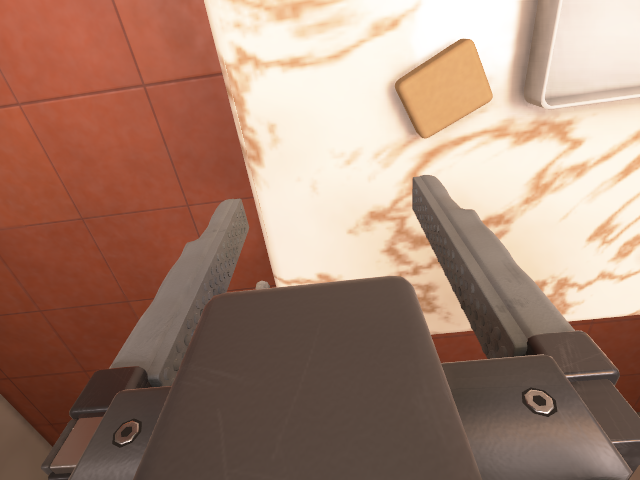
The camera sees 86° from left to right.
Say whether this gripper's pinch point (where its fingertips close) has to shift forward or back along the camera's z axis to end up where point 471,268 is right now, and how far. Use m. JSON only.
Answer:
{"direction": "back", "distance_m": 0.069}

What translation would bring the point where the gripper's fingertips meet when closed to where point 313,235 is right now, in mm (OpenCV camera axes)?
(-10, 13, 182)

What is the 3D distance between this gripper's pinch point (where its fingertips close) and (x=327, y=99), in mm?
151

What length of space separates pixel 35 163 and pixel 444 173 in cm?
144.6

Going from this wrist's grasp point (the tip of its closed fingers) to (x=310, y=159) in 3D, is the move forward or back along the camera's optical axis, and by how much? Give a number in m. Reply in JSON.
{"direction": "forward", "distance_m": 0.141}

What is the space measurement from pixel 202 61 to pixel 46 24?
0.445 meters

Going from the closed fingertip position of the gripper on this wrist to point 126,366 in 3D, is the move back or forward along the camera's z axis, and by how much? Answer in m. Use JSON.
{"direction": "back", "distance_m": 0.084}

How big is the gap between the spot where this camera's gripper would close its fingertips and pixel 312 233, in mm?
181

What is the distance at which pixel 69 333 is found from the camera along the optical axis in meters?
1.646

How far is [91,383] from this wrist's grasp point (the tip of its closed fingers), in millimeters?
117

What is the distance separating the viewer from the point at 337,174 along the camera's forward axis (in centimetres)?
31.6

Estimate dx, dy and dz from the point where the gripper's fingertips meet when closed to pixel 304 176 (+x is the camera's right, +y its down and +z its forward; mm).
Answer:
(-18, -40, 149)

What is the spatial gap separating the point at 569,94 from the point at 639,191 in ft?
0.440

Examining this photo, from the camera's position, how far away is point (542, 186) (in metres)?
0.323

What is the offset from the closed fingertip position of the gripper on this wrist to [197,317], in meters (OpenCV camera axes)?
(-0.040, 0.041, -0.064)

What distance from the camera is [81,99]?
110.5 cm

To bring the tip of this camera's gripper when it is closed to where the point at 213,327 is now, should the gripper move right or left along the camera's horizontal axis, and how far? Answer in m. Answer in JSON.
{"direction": "left", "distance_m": 0.018}

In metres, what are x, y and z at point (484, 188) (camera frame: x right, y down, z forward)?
(0.154, -0.048, 0.324)

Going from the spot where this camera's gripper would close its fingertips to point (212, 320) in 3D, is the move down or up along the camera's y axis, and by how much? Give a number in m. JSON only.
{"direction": "down", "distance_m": 0.029}

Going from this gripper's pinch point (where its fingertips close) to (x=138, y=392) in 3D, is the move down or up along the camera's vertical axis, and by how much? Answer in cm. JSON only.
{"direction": "down", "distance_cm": 4.7}
